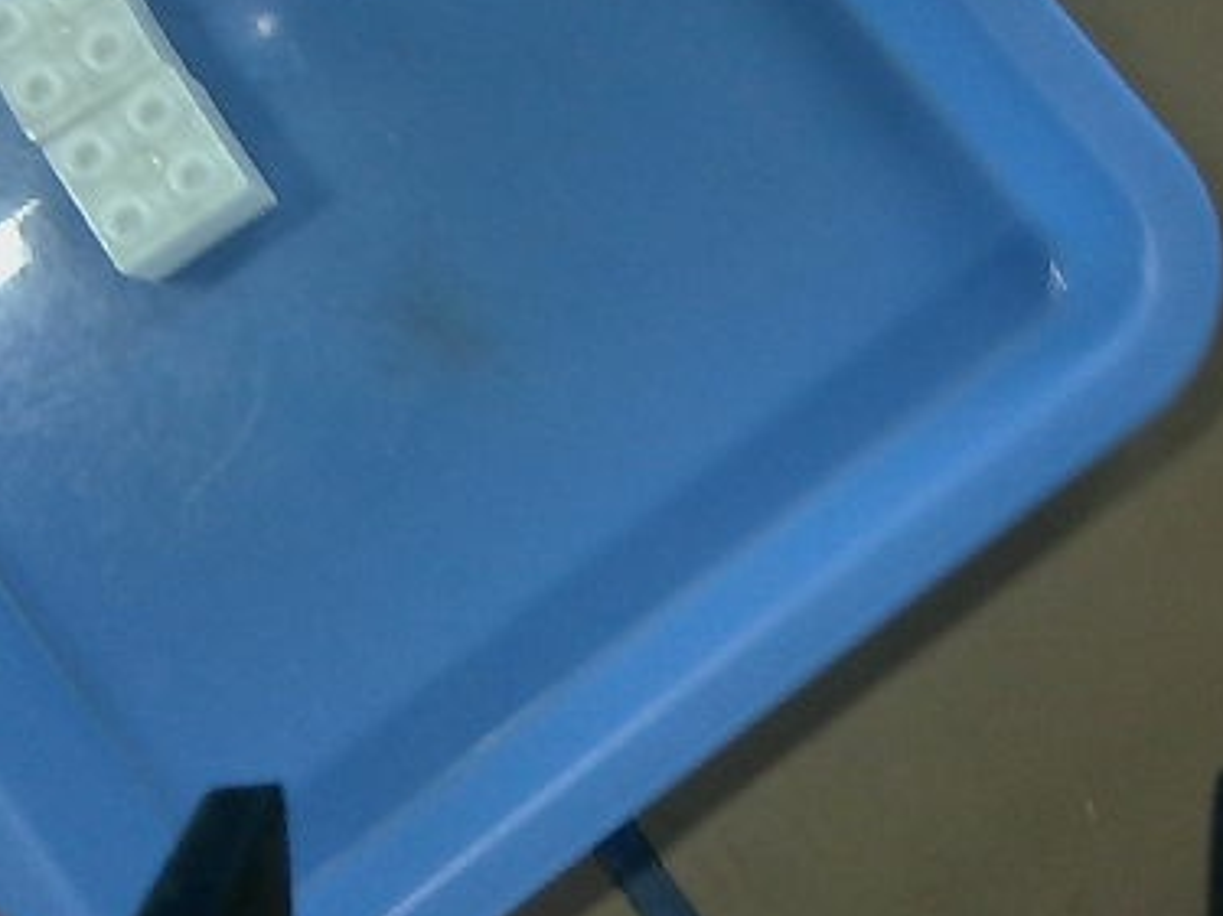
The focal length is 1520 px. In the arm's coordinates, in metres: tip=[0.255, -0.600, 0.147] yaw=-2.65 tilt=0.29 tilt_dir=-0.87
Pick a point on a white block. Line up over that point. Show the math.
White block: pixel (161, 184)
Going straight down, the gripper lands at: (739, 691)
Gap right in the image ≈ -0.115 m
Gap up in the image ≈ 0.101 m
Image right, in the arm's axes = (cos(yaw), sin(yaw)) = (cos(-2.65), sin(-2.65)) = (-0.882, -0.472)
Image up, in the arm's axes = (-sin(yaw), cos(yaw)) = (0.472, -0.882)
Move = gap right · image right + gap up · image up = -0.115 · (-0.882, -0.472) + 0.101 · (0.472, -0.882) = (0.149, -0.035) m
New position = tip + move = (0.255, -0.600) + (0.149, -0.035) = (0.404, -0.635) m
Length of the move = √(0.149² + (-0.035)²) = 0.153 m
Already lined up (within 0.02 m)? 0.153 ≥ 0.02, so no
